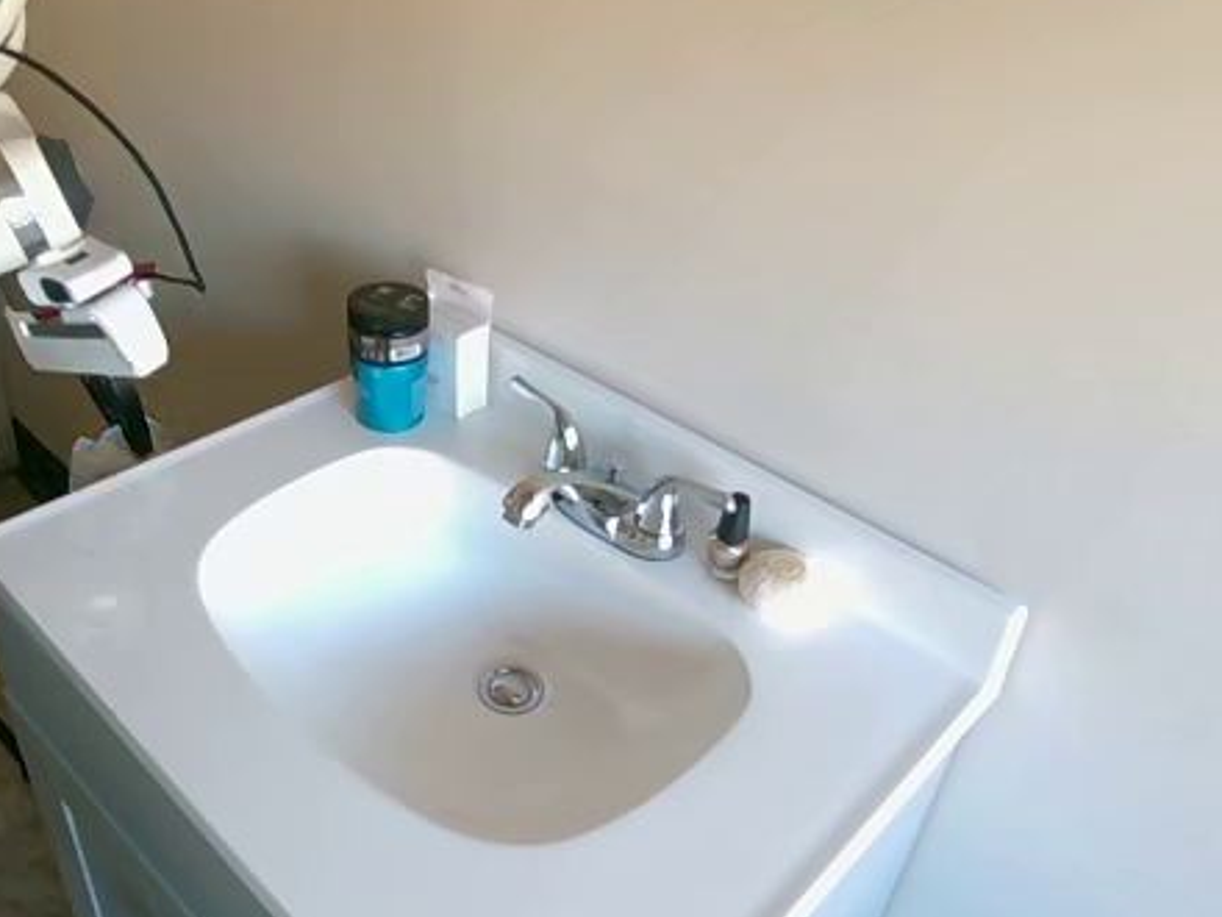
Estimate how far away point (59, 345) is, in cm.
100.4
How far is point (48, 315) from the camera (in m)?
0.961
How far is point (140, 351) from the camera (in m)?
0.937
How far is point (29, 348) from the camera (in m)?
1.046
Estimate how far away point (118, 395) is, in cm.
101.4
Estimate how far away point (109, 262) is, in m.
0.928
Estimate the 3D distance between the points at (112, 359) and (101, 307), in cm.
5.7
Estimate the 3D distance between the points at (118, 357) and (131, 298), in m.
0.054
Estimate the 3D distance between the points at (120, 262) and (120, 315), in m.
0.047
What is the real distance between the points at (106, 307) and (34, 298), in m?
0.070
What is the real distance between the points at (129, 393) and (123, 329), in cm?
11.3
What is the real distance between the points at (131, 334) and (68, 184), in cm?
14.2
